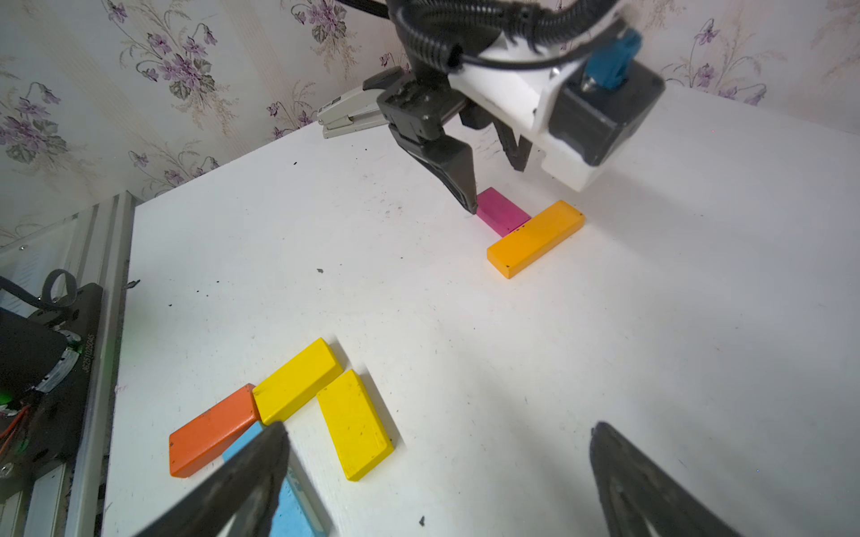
Measured sideways from the fingers, the position of the magenta block at (x=500, y=213) is 6.5cm right.
The sideways correction needed to align the end effector with the orange block at (x=207, y=435) is 16.2cm left.
Looking down the gripper's axis, the fingertips are behind the yellow block at (x=363, y=442) by 6.3cm.
To line the gripper up with the yellow block at (x=363, y=442), it should move 4.5cm left and 9.3cm down.
Ignoring sideways offset, the magenta block at (x=500, y=213) is ahead of the fingertips along the approach axis by 22.6cm.
